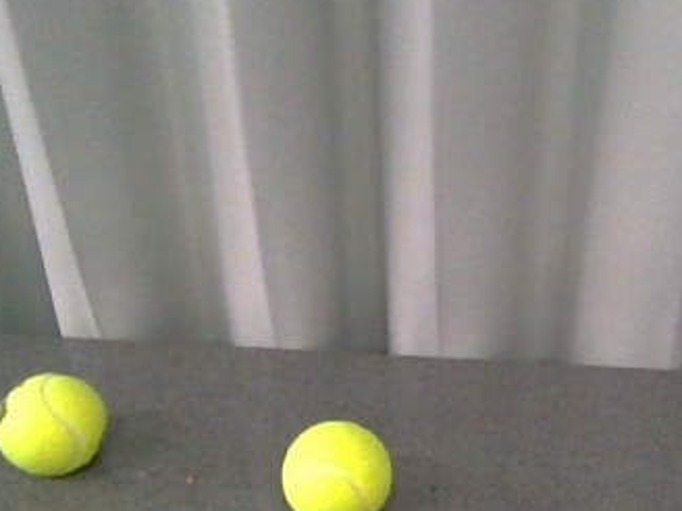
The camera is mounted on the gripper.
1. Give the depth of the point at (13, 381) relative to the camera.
Roughly 69.6 centimetres.
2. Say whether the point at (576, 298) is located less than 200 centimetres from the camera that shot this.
Yes
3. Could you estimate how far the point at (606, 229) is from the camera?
64.7 centimetres.
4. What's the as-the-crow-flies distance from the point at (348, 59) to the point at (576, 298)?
I get 26.8 centimetres.
